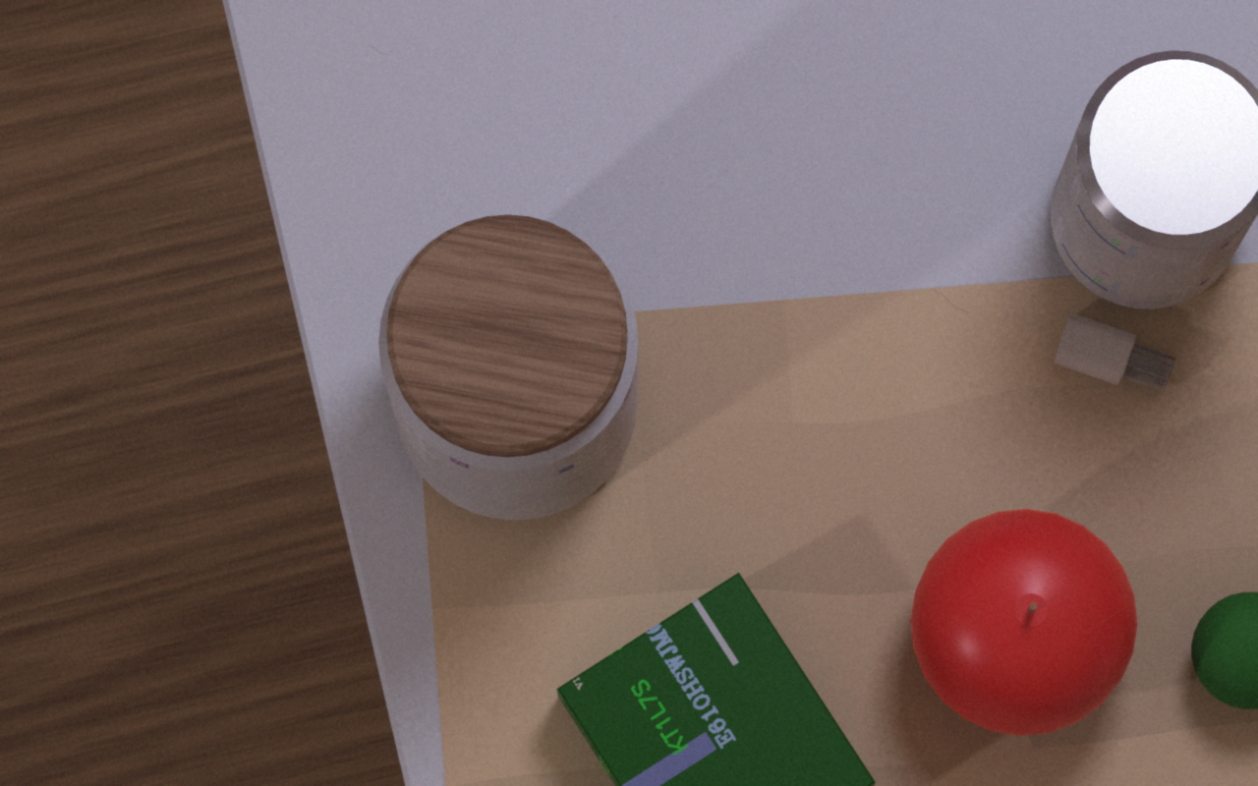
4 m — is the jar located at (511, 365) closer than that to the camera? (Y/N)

Y.

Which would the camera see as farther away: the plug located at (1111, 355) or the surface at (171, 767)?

The surface at (171, 767) lies farther out.

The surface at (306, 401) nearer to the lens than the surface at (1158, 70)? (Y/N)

N.

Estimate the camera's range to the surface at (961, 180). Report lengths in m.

The depth is 1.92 m.

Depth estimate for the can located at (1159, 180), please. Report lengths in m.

It's 1.80 m away.

